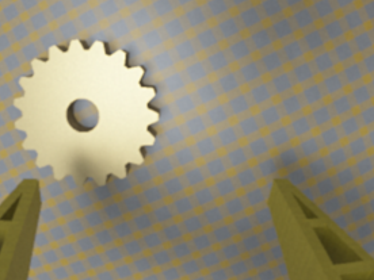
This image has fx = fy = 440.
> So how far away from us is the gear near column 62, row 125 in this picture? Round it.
approximately 15 cm
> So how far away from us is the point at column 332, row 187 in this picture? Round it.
approximately 16 cm
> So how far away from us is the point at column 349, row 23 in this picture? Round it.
approximately 15 cm
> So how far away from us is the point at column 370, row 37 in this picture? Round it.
approximately 15 cm
